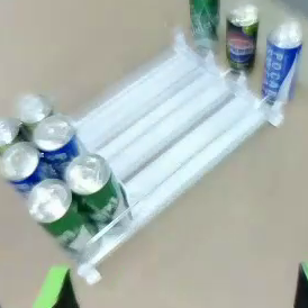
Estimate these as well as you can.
Question: How far away does the rack near (162, 129) sit from the point where this was shot?
A. 92.8 cm
B. 63.8 cm
Answer: B

Question: What's the distance from my viewpoint to point (34, 227)?
A. 58.9 cm
B. 414.1 cm
C. 216.2 cm
D. 112.8 cm
Answer: A

Question: Now determine: point (288, 291) or point (172, 73), which is farther from the camera?
A. point (172, 73)
B. point (288, 291)
Answer: A

Question: Which is the closer of the two, point (171, 106) or point (134, 280)?
A. point (171, 106)
B. point (134, 280)
Answer: B

